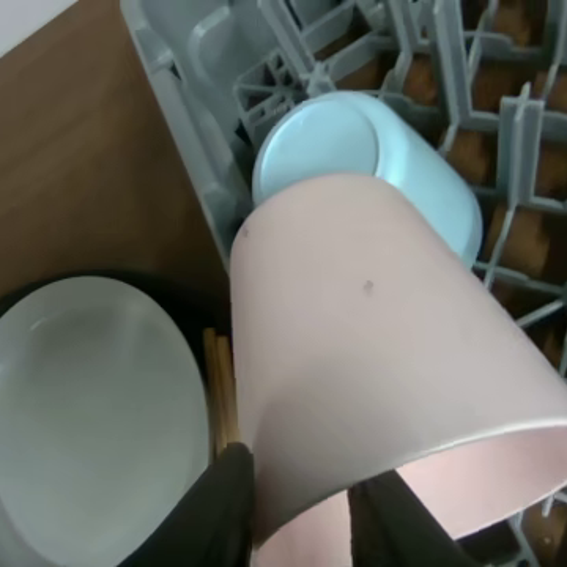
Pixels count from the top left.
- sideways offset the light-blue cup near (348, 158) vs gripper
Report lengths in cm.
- Right 1.6 cm.
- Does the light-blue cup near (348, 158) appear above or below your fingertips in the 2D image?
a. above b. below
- a. above
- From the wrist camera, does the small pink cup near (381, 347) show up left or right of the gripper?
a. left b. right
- b. right
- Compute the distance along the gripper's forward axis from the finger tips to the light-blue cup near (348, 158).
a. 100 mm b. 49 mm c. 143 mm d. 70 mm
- a. 100 mm
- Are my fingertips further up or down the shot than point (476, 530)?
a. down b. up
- b. up
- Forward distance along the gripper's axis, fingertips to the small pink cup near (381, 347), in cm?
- 0.9 cm.
